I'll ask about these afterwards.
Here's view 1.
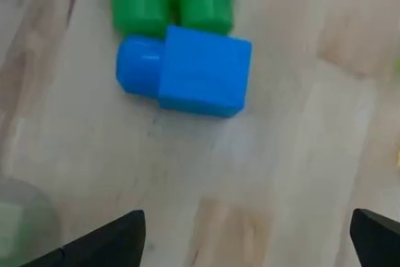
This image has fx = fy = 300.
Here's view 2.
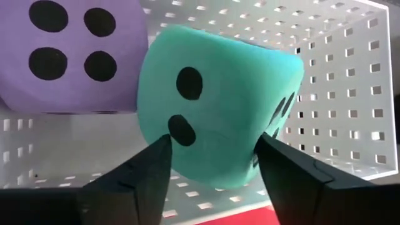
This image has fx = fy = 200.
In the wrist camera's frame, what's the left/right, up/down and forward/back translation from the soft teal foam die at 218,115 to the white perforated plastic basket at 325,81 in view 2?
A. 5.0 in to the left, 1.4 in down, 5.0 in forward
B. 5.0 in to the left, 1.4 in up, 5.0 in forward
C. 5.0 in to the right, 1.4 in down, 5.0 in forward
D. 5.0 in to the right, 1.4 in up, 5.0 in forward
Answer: D. 5.0 in to the right, 1.4 in up, 5.0 in forward
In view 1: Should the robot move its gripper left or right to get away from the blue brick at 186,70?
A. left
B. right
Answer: B. right
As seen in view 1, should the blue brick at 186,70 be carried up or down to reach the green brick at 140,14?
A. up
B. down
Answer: A. up
